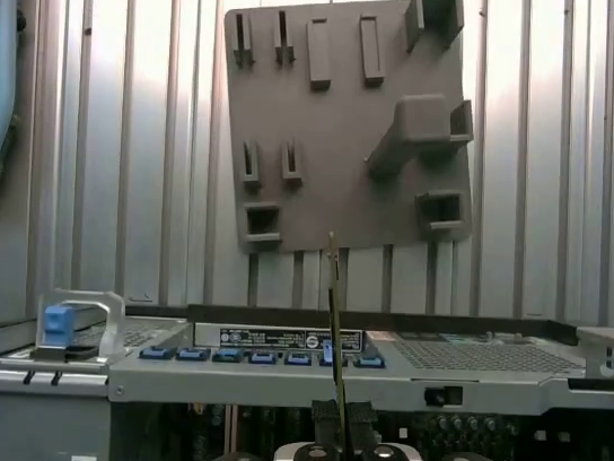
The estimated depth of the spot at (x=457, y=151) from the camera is 397 millimetres.
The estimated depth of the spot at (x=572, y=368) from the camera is 258 millimetres.
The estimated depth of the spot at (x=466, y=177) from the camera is 399 millimetres.
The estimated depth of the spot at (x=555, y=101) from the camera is 408 millimetres.
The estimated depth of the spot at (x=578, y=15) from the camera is 414 millimetres.
